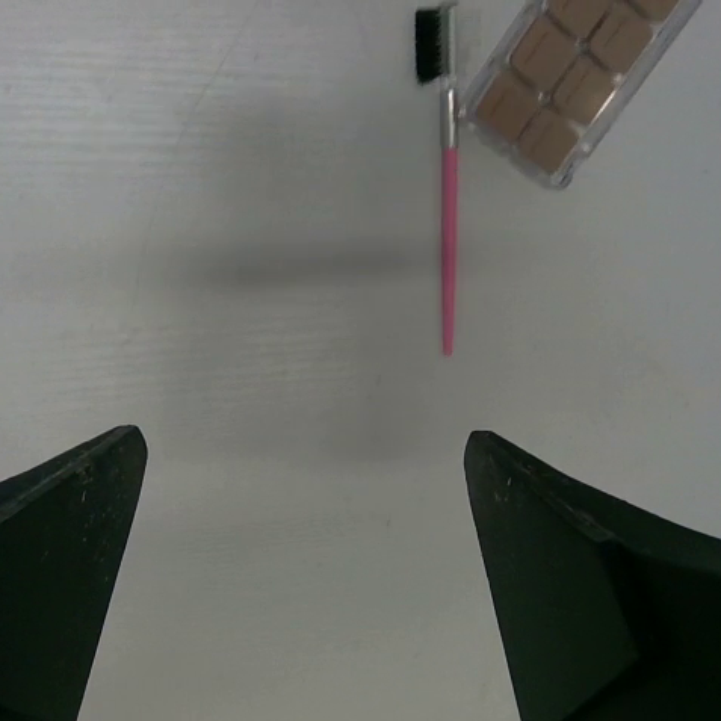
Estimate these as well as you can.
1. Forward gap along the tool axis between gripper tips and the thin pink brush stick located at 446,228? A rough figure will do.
~4 in
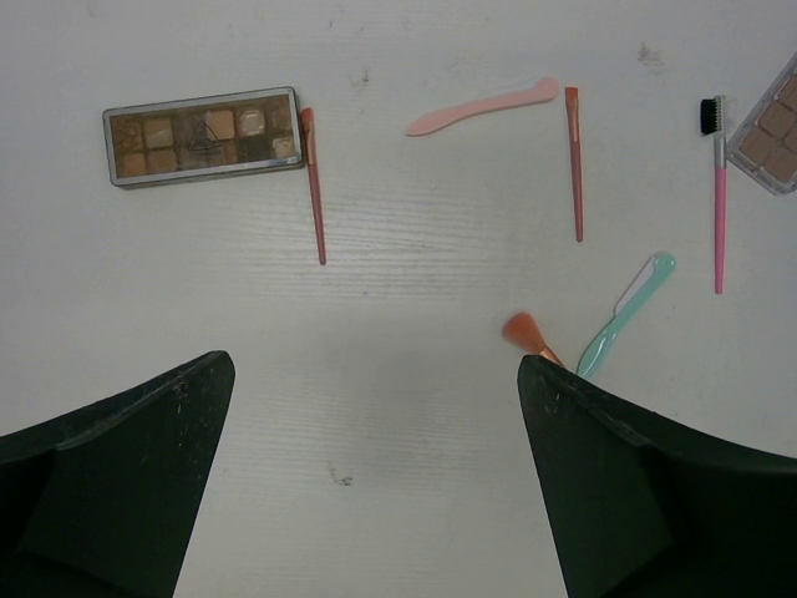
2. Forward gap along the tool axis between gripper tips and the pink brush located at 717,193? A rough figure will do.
~7 in
